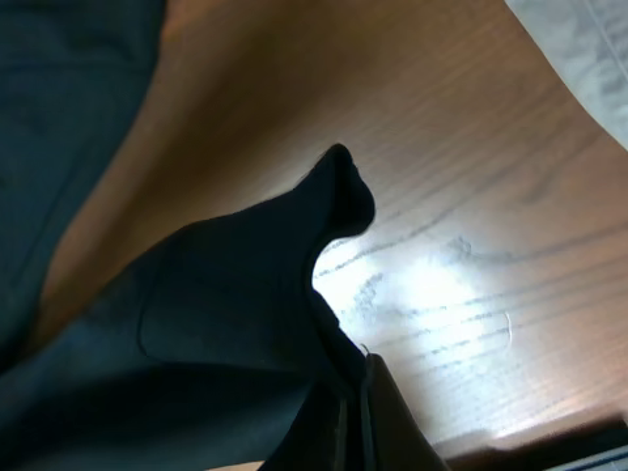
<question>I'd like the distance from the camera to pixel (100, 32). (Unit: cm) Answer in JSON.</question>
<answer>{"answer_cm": 23.0}</answer>
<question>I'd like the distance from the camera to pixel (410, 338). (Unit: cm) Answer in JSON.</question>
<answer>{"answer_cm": 29.4}</answer>
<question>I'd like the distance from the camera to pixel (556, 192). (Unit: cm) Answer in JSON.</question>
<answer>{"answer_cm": 23.7}</answer>
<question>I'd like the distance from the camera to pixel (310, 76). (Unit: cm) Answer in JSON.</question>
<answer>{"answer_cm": 22.6}</answer>
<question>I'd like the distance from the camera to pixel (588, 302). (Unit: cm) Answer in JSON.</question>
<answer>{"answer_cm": 26.5}</answer>
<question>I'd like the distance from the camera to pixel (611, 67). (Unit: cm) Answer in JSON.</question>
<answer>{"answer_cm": 19.0}</answer>
